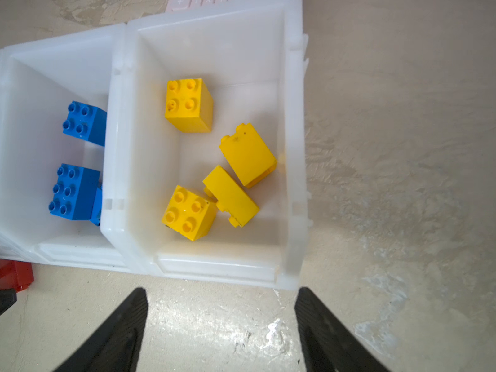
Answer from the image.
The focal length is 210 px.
> To crop away whatever lies beyond the blue lego at x=85, y=121, on the side opposite the yellow brick at x=250, y=158, which edge of the image would you trim, right or left?
left
> Turn the picture a quarter turn counterclockwise: would the yellow brick at x=250, y=158 be above or below the small blue brick at x=75, y=189?
above
> Suppose the robot spins its wrist half a turn around the camera's viewing axis. Would the yellow lego at x=188, y=101 then appear right or left of the blue lego at x=85, y=121?
left
> Which of the yellow brick at x=250, y=158 or the yellow lego at x=188, y=101 survives longer if the picture is cropped upward from its bottom?
the yellow lego
> Splitting the image down the middle and listing items per half, on which half's list, left or right, does the small blue brick at x=75, y=189 not appear?
right
